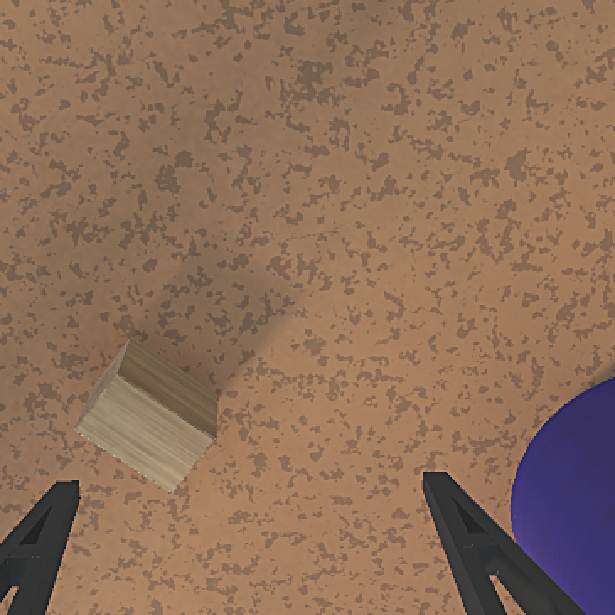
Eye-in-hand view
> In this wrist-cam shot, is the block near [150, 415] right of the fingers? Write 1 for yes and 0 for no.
0
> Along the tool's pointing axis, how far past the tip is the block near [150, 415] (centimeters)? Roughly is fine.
4 cm.
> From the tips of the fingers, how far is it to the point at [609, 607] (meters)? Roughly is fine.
Around 0.09 m, I'd say.
